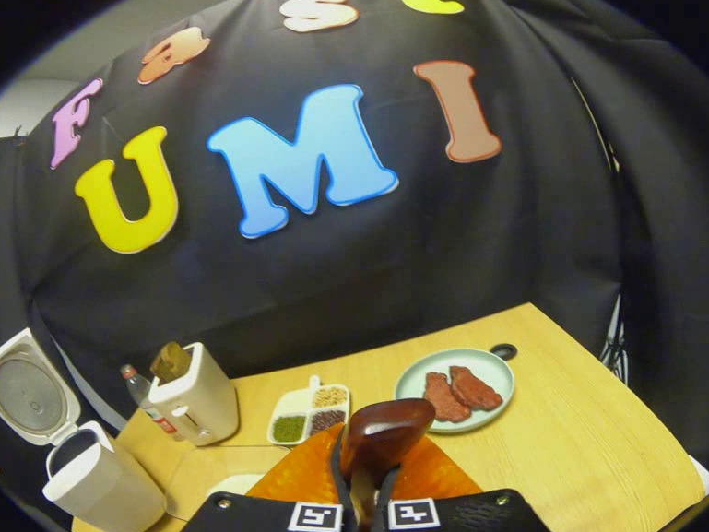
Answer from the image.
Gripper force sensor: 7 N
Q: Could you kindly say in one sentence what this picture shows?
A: The picture shows a wide-angle view of a gripper working over a wooden table with food and kitchen items, in front of a black cloth with colourful letters.
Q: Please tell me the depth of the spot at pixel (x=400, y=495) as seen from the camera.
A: I'd estimate 6.7 cm.
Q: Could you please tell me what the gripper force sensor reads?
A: 7 N
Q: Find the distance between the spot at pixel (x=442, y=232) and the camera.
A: That's 60.9 cm.
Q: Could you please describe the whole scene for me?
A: A gripper with black-and-white markers on its fingers is holding a glossy dark brown object above a light wooden table. On the table are a plate with two pieces of meat, a divided dish of what look like seeds or spices, a white toaster with bread in it, a bottle and a white container with its lid open. Behind the table hangs a black cloth decorated with large colourful letters.
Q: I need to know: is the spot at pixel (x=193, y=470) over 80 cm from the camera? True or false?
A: false
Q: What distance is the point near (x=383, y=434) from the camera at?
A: It's 7.6 cm away.
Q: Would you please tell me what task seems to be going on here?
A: The gripper seems to be handling a glossy brown object over a table set with food items.
